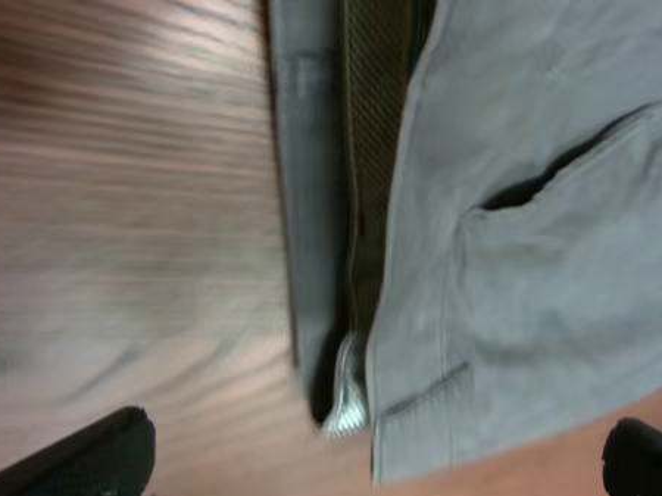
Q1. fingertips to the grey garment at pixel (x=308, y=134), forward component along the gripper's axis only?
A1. approx. 0.083 meters

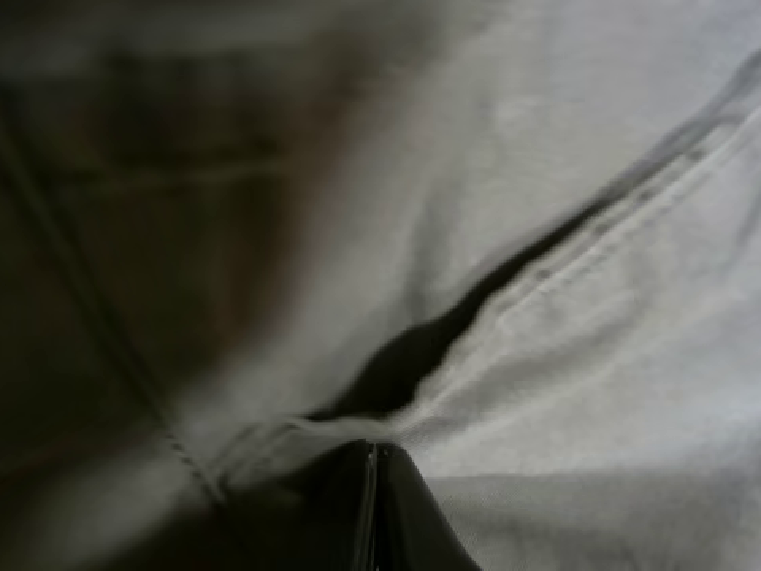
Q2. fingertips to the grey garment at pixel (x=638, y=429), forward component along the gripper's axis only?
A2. approx. 0.038 meters

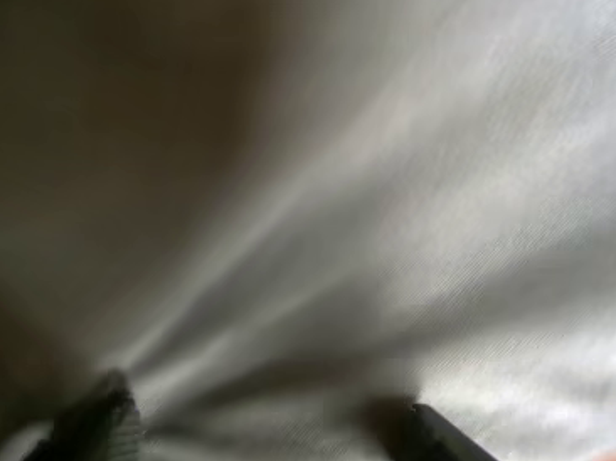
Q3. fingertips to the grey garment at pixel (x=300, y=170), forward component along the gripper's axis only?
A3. approx. 0.021 meters

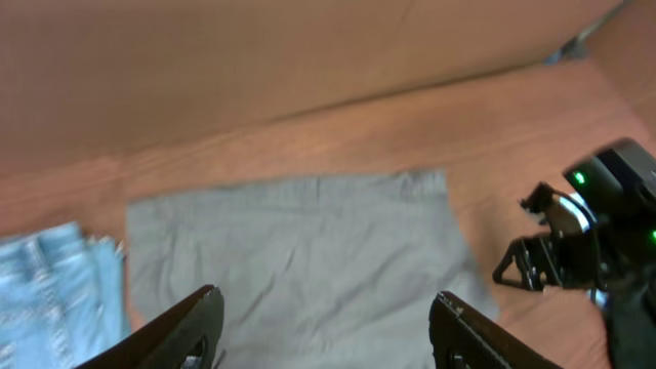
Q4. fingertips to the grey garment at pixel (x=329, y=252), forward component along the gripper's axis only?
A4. approx. 0.353 meters

